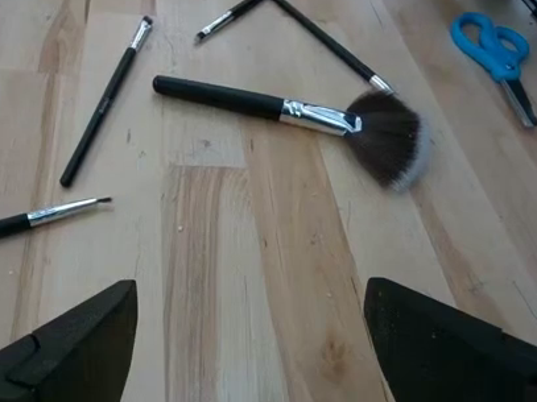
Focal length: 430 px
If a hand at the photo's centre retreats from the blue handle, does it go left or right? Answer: left
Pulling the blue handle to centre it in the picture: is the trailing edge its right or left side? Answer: right
